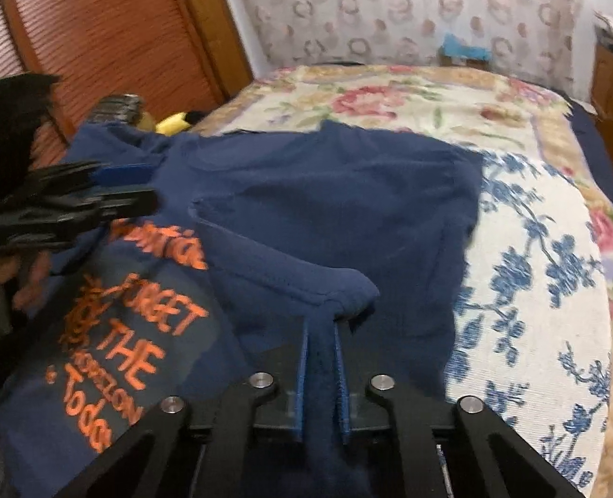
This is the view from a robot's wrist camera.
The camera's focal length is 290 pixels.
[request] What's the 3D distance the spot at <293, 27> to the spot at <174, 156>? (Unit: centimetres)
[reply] 194.0 centimetres.
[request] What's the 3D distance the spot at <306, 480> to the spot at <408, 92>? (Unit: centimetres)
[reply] 108.0 centimetres.
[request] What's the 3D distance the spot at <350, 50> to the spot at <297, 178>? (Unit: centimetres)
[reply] 194.0 centimetres.
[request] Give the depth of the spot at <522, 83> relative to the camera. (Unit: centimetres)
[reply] 79.5 centimetres.
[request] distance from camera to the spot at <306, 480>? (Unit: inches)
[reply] 3.5 inches.
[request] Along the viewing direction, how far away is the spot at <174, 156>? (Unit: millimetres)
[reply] 321 millimetres.
